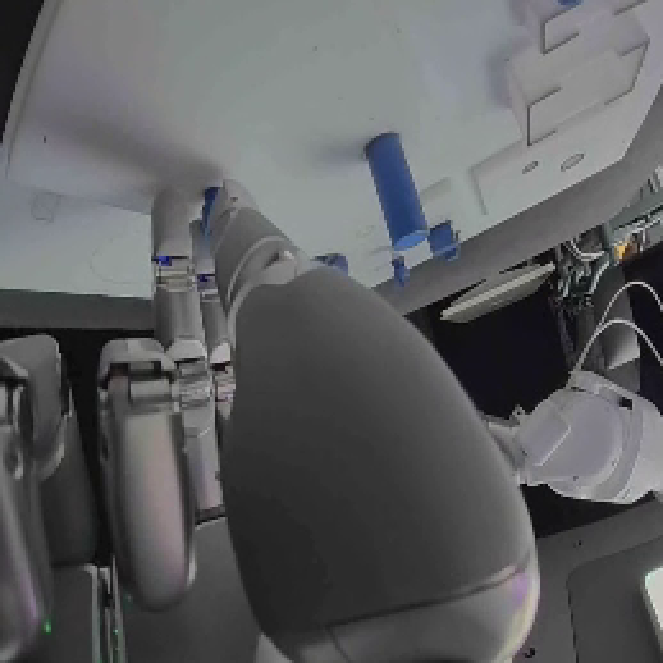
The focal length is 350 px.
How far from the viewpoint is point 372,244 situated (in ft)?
0.915

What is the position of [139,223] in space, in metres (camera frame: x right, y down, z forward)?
(-0.092, -0.041, 0.145)

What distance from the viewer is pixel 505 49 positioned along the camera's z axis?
0.385 ft

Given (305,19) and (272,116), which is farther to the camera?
(272,116)

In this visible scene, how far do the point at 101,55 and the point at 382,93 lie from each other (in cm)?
9.4

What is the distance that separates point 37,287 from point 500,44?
263 millimetres

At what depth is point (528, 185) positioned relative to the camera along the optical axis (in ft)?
0.840

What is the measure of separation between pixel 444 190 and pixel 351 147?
0.357 ft

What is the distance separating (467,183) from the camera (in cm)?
22.4

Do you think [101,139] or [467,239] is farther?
[467,239]

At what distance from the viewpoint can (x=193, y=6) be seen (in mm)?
62

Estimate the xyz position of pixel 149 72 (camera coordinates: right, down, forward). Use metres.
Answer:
(-0.047, -0.055, 0.072)

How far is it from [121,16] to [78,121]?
32mm

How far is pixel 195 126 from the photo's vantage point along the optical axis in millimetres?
96

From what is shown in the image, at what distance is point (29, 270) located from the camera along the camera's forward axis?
5.48 inches

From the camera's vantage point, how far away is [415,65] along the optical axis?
0.116 meters

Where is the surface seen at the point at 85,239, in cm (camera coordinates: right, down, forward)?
(-11.9, -3.5, 13.7)

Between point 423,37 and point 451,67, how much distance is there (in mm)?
24

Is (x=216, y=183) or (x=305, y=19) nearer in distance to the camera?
(x=305, y=19)

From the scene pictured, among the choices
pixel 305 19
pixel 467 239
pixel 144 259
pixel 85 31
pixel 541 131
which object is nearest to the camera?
pixel 85 31

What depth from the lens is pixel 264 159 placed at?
0.126 meters

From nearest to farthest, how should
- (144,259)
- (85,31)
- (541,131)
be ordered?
1. (85,31)
2. (541,131)
3. (144,259)

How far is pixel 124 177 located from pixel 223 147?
0.038 m
